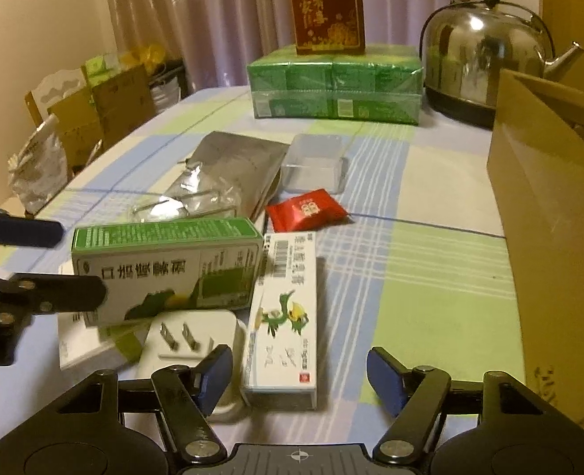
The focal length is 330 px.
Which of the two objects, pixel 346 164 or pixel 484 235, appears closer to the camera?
pixel 484 235

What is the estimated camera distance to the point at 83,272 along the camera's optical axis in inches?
6.09

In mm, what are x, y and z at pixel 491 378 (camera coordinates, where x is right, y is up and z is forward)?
(57, -39, 77)

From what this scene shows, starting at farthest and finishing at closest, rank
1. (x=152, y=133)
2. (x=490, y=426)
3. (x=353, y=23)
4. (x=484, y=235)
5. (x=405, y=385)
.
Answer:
1. (x=152, y=133)
2. (x=353, y=23)
3. (x=484, y=235)
4. (x=405, y=385)
5. (x=490, y=426)

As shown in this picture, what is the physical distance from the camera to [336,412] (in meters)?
0.159

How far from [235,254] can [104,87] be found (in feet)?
3.850

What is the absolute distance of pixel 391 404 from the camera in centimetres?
10.2

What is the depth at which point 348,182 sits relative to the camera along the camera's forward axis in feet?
1.114

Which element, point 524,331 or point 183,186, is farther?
point 183,186

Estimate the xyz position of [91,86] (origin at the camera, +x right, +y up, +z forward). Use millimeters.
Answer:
(-897, 708, 1190)

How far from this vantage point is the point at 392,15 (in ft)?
3.706

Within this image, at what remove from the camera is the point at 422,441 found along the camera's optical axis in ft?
0.180

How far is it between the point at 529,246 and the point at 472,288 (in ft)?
0.176

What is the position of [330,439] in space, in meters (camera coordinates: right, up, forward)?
(0.020, -0.103, 0.147)

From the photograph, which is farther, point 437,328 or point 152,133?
point 152,133

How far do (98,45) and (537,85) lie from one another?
214.2cm

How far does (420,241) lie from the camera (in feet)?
0.856

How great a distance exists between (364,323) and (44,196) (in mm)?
1178

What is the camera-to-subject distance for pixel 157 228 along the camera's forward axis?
18.3 cm

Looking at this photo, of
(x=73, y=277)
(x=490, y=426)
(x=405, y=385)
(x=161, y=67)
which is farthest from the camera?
(x=161, y=67)

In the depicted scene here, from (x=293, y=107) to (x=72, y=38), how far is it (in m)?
1.783

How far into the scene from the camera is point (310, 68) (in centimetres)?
44.5

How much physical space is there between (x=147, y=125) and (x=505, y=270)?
0.633 meters
